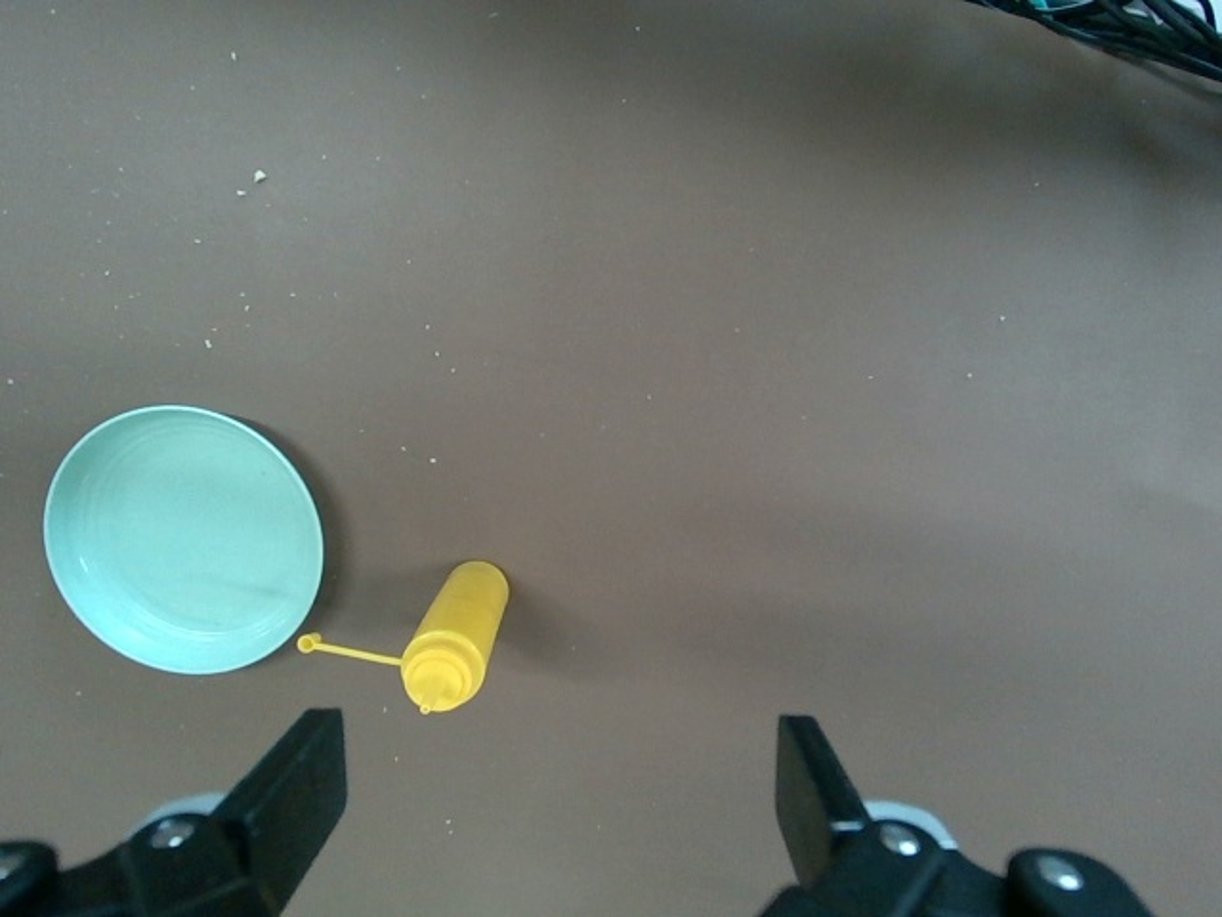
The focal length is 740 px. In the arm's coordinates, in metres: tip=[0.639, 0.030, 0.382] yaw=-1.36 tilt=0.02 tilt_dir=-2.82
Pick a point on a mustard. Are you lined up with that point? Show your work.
Mustard: pixel (459, 631)
Going straight down, the gripper lands at: (594, 470)
Offset right in the image ≈ -0.079 m
Offset up in the image ≈ -0.076 m
Image right, in the arm's axes = (cos(yaw), sin(yaw)) = (cos(-1.36), sin(-1.36)) = (0.209, -0.978)
Image up, in the arm's axes = (-sin(yaw), cos(yaw)) = (0.978, 0.209)
Move = offset right × image right + offset up × image up = -0.079 × (0.209, -0.978) + (-0.076) × (0.978, 0.209) = (-0.091, 0.061) m
Target = tip + move = (0.639, 0.030) + (-0.091, 0.061) = (0.548, 0.091) m
Distance to move = √((-0.091)² + 0.061²) = 0.110 m
Lined up (within 0.02 m)? 0.110 ≥ 0.02, so no
